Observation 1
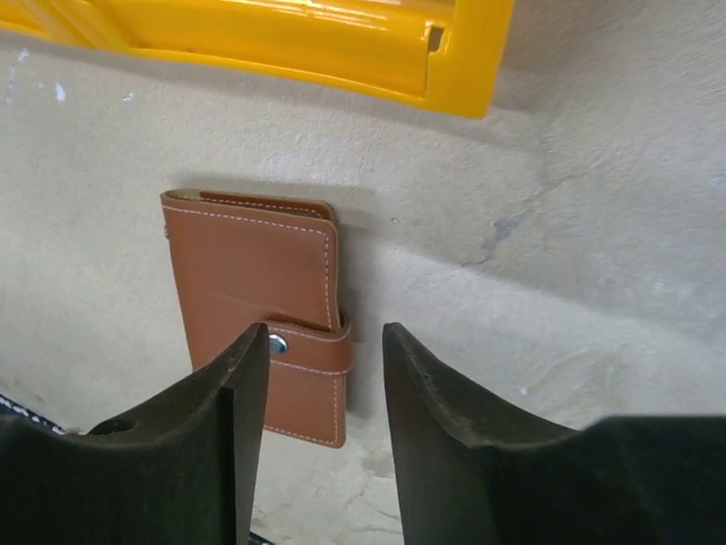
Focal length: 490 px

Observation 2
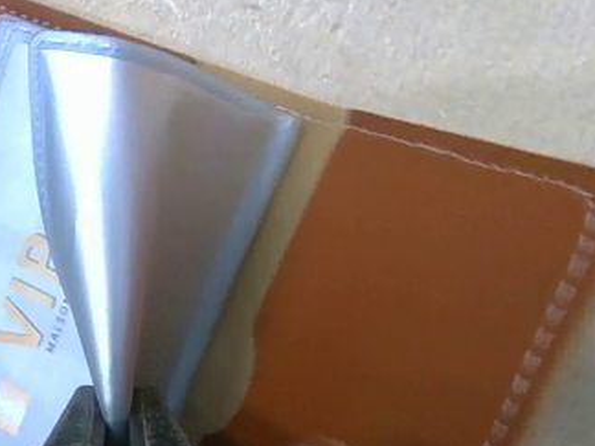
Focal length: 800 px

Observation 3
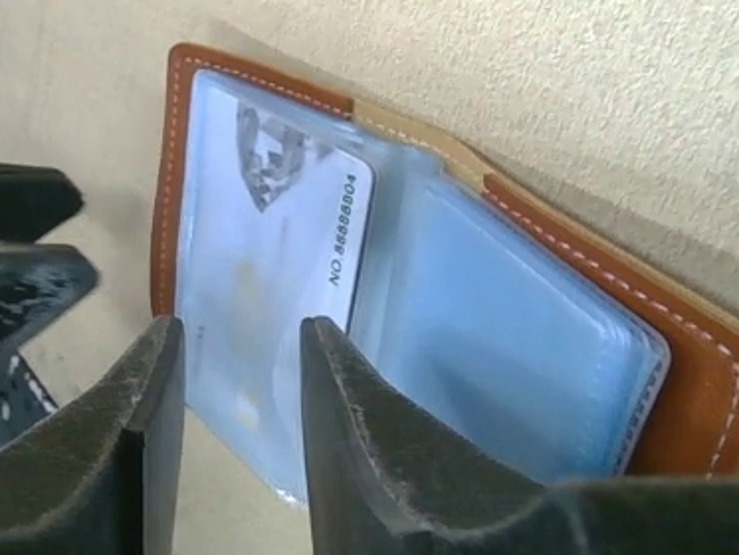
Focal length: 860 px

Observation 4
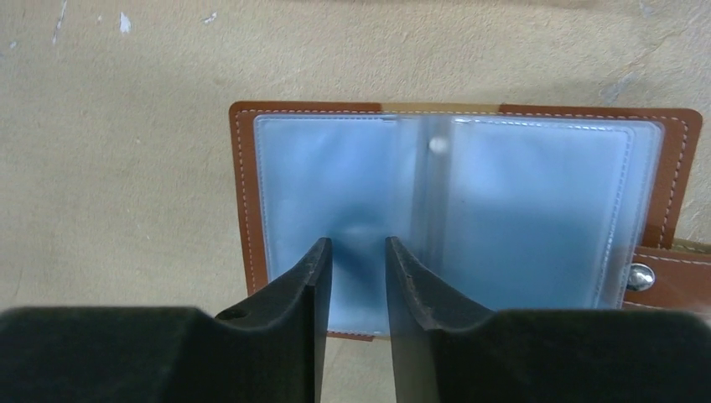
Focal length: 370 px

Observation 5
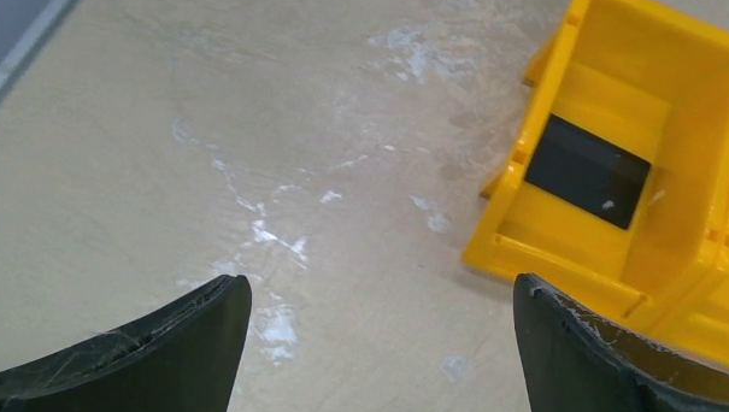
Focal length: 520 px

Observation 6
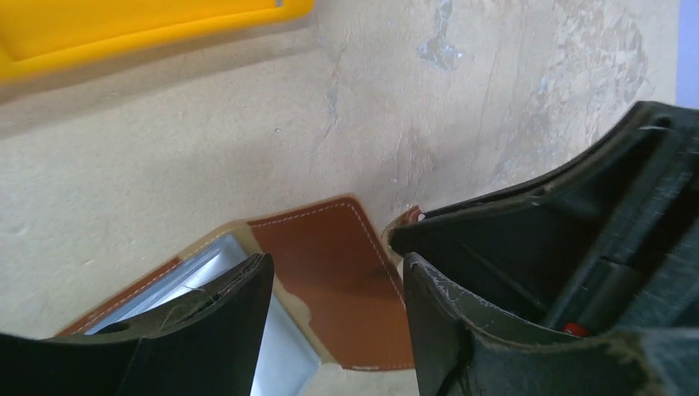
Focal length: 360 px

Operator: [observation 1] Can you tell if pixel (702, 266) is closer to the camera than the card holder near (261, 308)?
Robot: Yes
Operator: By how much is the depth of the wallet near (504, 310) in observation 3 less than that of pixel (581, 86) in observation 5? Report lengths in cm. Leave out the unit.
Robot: 20.9
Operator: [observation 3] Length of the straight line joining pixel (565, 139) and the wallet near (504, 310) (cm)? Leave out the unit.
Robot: 3.0
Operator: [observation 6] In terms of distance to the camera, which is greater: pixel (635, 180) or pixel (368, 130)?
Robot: pixel (368, 130)
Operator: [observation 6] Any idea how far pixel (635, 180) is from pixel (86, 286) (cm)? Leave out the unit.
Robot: 20.9
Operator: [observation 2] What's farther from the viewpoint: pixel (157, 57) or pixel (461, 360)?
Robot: pixel (461, 360)
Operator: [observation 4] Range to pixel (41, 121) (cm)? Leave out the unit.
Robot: 16.1
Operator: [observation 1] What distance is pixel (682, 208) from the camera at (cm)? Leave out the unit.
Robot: 14.5
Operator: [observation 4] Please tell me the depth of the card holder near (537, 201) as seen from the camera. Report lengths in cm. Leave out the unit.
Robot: 12.8
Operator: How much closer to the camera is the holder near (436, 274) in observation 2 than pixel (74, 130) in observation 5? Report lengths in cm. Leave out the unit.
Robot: 19.9
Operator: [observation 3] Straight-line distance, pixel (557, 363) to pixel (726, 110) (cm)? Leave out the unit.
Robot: 4.4
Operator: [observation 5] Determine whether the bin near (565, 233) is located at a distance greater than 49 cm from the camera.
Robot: No
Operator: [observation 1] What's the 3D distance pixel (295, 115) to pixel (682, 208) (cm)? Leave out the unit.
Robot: 12.3
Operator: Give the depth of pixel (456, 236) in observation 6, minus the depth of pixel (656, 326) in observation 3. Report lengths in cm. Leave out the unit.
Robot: 2.6
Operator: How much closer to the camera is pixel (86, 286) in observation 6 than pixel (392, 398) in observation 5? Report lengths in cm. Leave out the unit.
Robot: 16.9
